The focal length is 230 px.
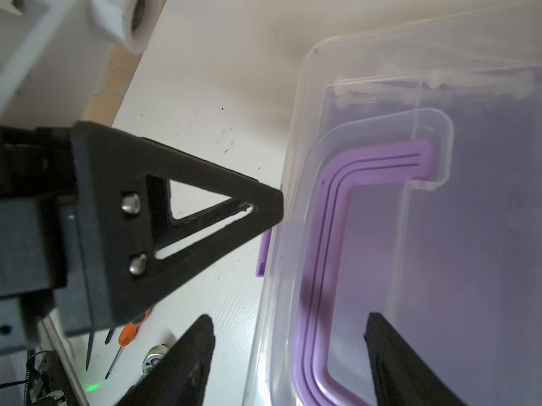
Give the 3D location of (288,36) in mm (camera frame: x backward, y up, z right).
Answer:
(-305, 213, 25)

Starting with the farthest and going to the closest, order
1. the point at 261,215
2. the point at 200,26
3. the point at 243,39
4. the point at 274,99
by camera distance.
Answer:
the point at 200,26 > the point at 243,39 > the point at 274,99 > the point at 261,215

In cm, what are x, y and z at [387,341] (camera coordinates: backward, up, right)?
(-7.5, -4.4, 4.0)

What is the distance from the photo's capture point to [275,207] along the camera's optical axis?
11.8cm

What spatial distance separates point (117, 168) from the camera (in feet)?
0.259

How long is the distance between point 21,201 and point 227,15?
41.7cm

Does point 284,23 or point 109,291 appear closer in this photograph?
point 109,291

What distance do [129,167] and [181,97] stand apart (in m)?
0.369

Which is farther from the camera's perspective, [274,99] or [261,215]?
[274,99]

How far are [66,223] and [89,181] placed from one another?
0.047 ft

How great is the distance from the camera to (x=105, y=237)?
0.258 feet

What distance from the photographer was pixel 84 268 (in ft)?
0.259

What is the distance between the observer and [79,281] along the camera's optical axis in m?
0.079

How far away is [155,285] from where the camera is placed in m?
0.091

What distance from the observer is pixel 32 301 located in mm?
77

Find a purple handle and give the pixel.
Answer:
[319,246]

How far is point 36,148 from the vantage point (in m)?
0.082

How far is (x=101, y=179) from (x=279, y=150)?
0.738 feet
